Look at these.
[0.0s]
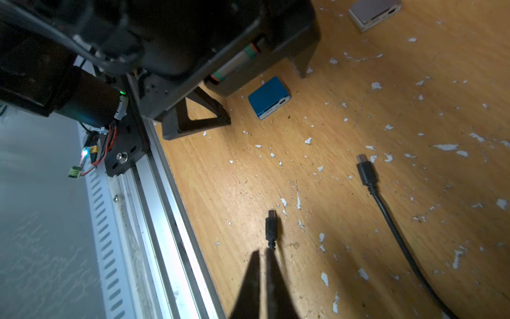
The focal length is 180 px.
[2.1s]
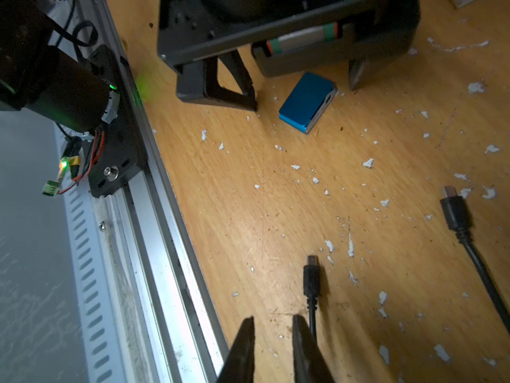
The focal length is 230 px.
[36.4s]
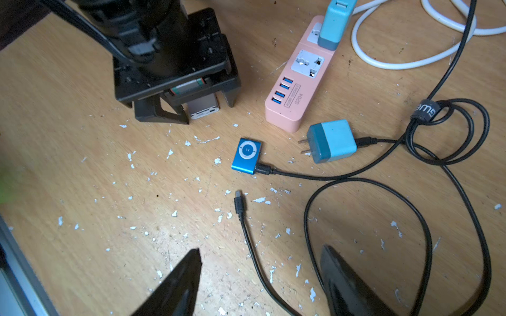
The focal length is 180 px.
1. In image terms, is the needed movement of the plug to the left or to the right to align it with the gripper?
Left.
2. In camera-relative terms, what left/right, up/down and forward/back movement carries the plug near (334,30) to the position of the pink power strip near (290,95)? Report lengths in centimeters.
Left: 4.9 cm, down: 6.8 cm, forward: 1.2 cm.
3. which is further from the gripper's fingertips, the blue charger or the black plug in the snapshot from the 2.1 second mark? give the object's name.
The blue charger.
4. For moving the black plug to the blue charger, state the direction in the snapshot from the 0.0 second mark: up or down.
Up.
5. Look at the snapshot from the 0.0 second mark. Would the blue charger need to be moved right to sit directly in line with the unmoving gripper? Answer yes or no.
No.
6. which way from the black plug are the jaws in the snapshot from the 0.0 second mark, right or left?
Left.
